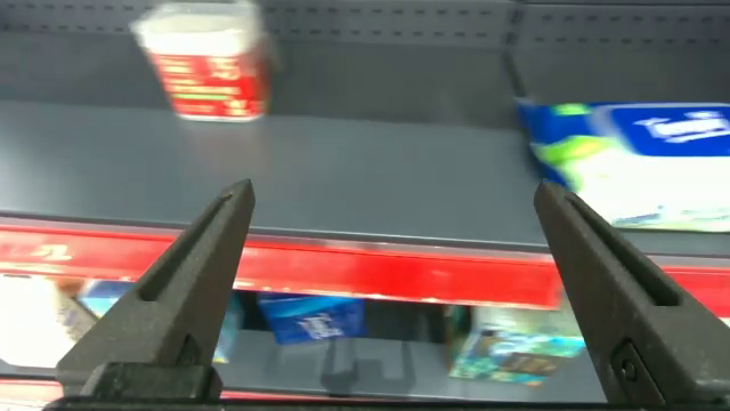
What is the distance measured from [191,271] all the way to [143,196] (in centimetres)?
25.0

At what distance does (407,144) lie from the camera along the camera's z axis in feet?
1.113

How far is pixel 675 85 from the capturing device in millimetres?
413

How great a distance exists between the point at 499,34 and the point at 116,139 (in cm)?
42.8

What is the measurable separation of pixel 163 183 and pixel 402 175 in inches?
7.64

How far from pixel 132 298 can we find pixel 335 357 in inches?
23.42

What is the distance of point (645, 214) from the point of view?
0.263m

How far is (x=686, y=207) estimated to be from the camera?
26.1 cm

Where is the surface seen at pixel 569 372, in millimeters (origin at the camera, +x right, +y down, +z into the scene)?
(334, 275, 618)

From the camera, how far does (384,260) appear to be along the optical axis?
271mm

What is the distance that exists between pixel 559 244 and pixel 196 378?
3.89 inches

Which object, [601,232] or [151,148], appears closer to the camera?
[601,232]

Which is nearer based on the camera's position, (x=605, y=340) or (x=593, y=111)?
(x=605, y=340)

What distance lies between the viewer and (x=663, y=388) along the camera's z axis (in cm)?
6.7

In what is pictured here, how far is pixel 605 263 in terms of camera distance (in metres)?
0.087

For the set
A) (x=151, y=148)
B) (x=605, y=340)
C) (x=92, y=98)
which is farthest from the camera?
(x=92, y=98)

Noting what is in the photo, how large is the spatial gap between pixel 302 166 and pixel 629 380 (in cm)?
27.3

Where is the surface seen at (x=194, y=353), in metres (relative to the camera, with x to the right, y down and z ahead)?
(-0.037, 0.032, 0.081)

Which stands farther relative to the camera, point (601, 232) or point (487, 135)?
point (487, 135)

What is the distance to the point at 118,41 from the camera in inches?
18.32

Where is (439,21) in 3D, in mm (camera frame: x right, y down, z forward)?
(87, -217, 443)

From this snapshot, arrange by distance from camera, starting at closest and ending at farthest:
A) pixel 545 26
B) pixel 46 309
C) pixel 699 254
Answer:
1. pixel 699 254
2. pixel 545 26
3. pixel 46 309

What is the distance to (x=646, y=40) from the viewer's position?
45.1cm
